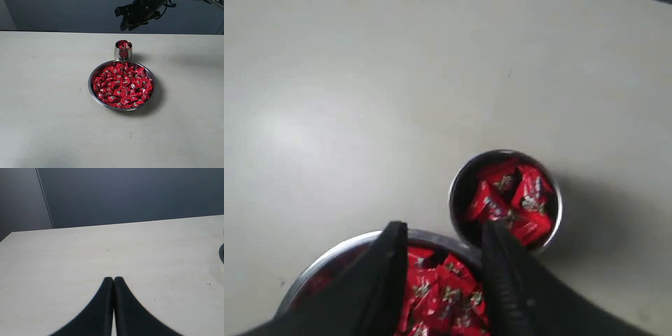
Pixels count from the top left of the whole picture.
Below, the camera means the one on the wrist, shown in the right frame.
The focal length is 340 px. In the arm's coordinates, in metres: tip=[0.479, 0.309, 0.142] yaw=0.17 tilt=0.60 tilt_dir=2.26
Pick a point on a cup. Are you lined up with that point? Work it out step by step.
Cup: at (455, 189)
Going straight down, the gripper lands at: (508, 224)
Error right in the picture: about -0.022 m
Error up in the picture: about 0.024 m
Picture right, in the arm's axes = (cos(yaw), sin(yaw)) = (cos(0.17), sin(0.17)) = (0.986, 0.169)
Picture up, in the arm's axes = (-sin(yaw), cos(yaw)) = (-0.169, 0.986)
Move = error right * picture right + error up * picture up = -0.022 * (0.986, 0.169) + 0.024 * (-0.169, 0.986) = (-0.026, 0.020) m
Goal = tip + move = (0.479, 0.309) + (-0.026, 0.020) = (0.453, 0.329) m
Length of the move = sqrt((-0.026)^2 + 0.020^2) = 0.033 m
Lined up (within 0.02 m)? 0.033 >= 0.02, so no
